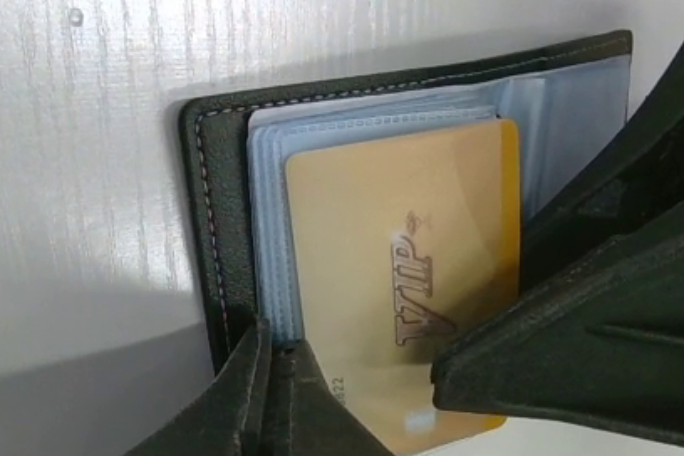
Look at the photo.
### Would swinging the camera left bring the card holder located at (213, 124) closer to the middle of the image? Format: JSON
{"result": "yes"}

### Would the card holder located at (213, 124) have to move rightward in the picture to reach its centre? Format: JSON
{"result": "yes"}

